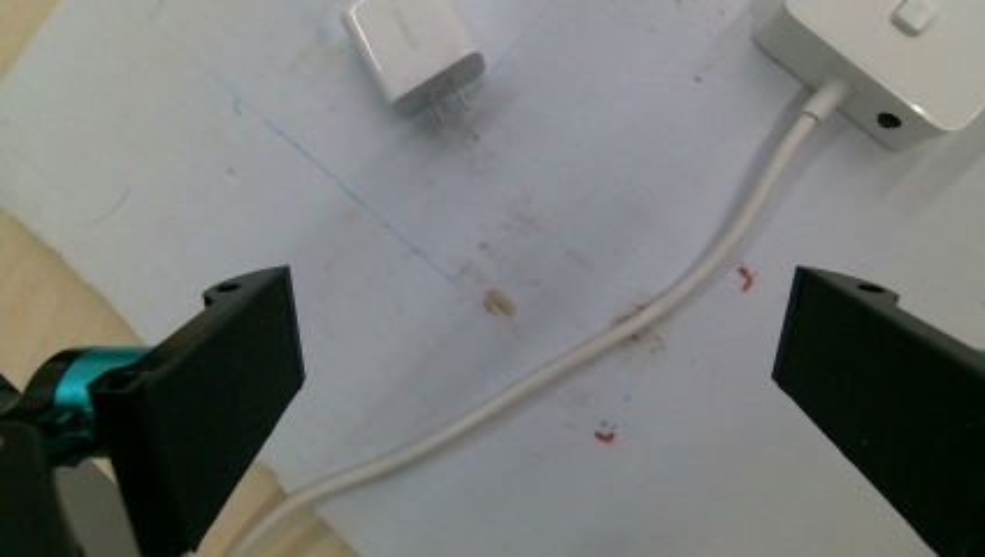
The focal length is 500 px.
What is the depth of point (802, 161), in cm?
22.2
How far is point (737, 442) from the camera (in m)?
0.224
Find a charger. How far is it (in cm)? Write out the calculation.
Position in the image: (419, 49)
Opposite edges: (373, 75), (466, 28)
Apparent span = sqrt((466 - 373)**2 + (75 - 28)**2) = 104 px
Actual span ~ 4.5 cm
Distance from the camera = focal length * actual span / apparent span = 500 * 4.5 / 104 = 21.6 cm
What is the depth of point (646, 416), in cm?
22.8
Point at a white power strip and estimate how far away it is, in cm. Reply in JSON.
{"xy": [900, 47], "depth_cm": 19.2}
